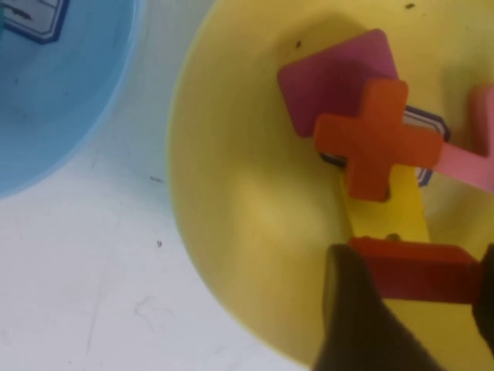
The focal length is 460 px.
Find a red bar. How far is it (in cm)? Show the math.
Location: (413, 270)
Edge pixels: (411, 299), (416, 243)
Apparent size = sqrt((416 - 411)**2 + (299 - 243)**2) = 56 px
True size ~ 1.5 cm
Depth = focal length * true size / apparent size = 460 * 1.5 / 56 = 12.3 cm
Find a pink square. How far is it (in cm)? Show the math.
Location: (340, 77)
Edge pixels: (286, 105), (393, 60)
Apparent size = sqrt((393 - 286)**2 + (105 - 60)**2) = 116 px
True size ~ 3.3 cm
Depth = focal length * true size / apparent size = 460 * 3.3 / 116 = 13.1 cm
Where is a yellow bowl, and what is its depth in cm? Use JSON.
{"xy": [232, 216], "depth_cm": 15.0}
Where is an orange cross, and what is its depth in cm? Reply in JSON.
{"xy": [377, 140], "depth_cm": 13.1}
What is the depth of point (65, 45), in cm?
15.8
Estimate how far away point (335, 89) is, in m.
0.140
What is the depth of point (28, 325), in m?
0.190
